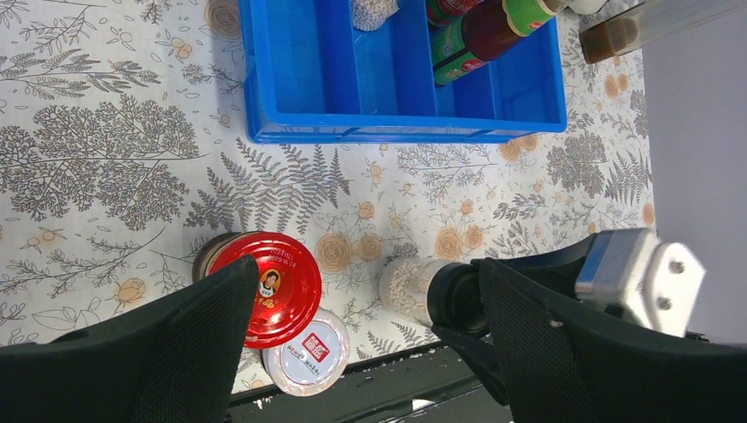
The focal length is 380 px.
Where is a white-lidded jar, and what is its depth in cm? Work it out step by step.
Location: (304, 363)
Opposite edges: (275, 383), (346, 331)
Span in pixels = √((346 − 275)² + (383 − 331)²) = 88 px
Physical span ≈ 5.9 cm
Depth = focal length × physical span ÷ span in pixels = 380 × 5.9 ÷ 88 = 25.5 cm
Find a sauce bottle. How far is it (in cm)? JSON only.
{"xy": [499, 22], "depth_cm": 32.6}
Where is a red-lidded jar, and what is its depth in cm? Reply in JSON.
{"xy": [289, 291], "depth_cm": 21.8}
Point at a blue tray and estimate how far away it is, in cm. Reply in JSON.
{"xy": [341, 87], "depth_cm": 35.5}
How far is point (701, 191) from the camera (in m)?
0.674
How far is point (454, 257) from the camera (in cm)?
45.4
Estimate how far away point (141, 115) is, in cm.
30.3
